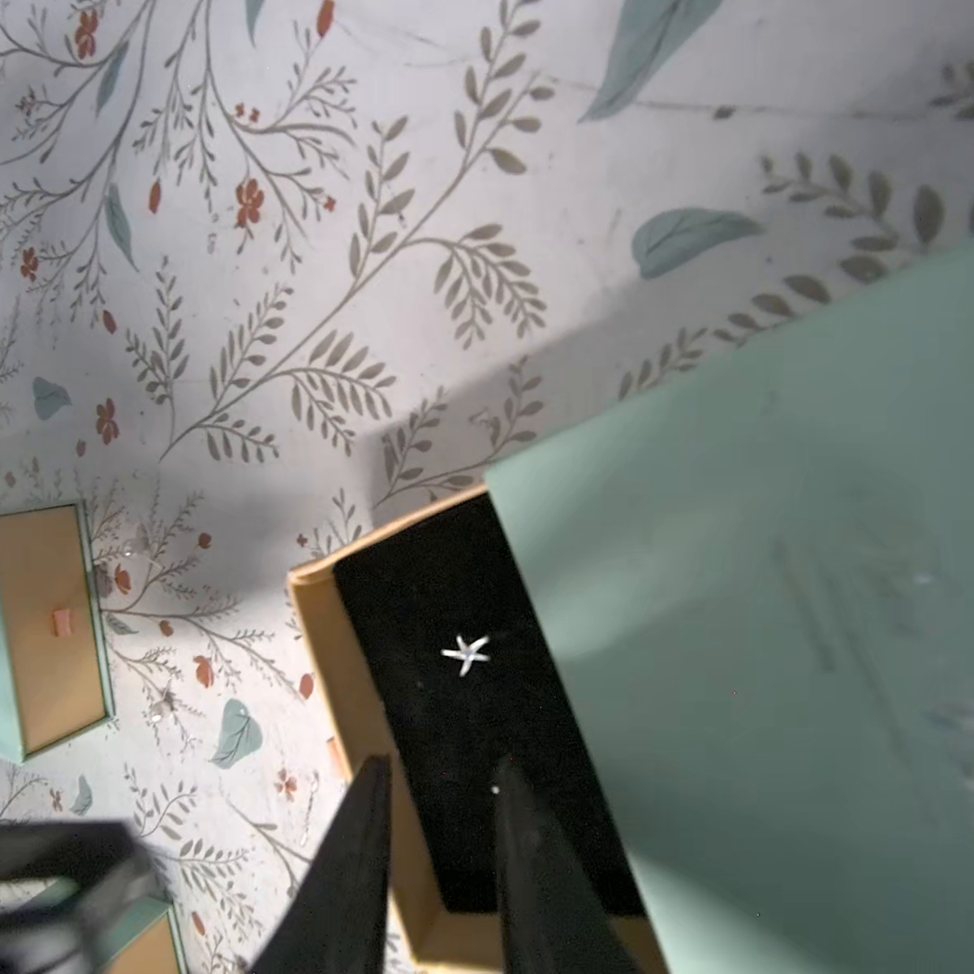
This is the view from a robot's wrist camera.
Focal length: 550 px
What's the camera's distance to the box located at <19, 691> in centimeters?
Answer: 21.0
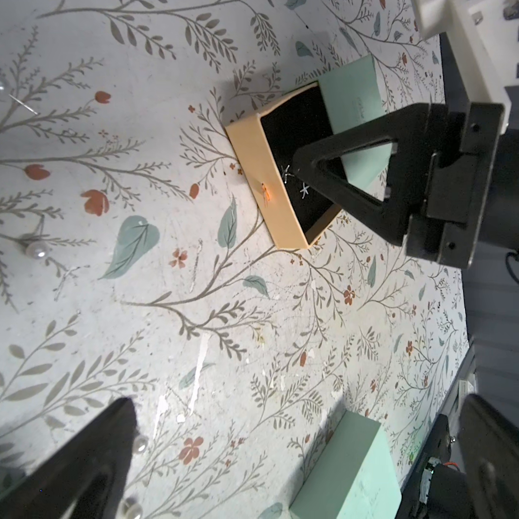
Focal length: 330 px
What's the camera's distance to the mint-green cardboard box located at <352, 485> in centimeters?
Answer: 24.8
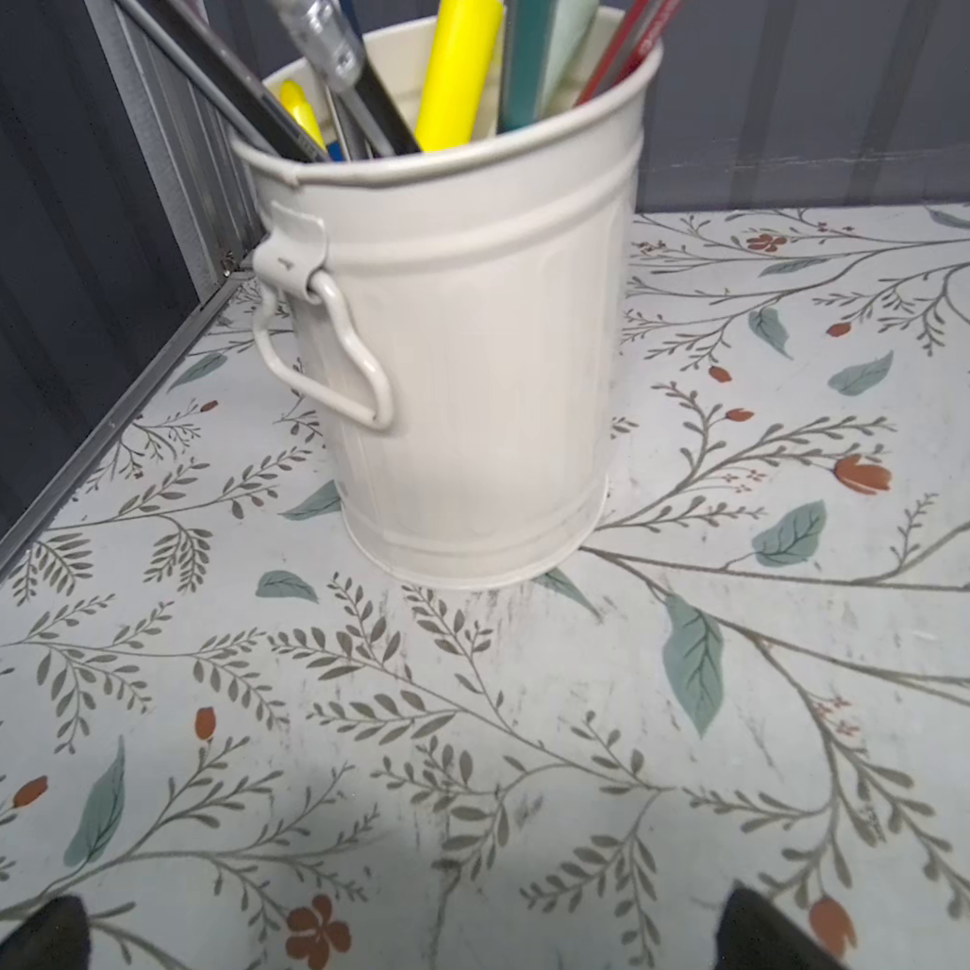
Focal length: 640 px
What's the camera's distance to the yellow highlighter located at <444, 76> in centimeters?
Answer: 15.6
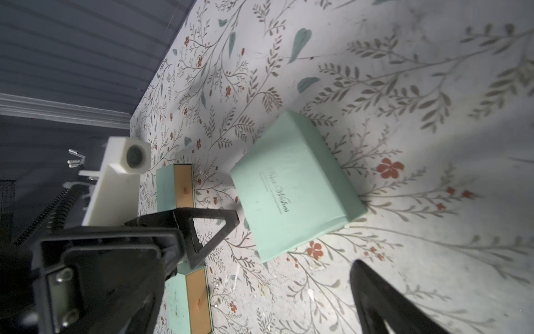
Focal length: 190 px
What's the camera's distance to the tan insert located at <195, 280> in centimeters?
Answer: 29.6
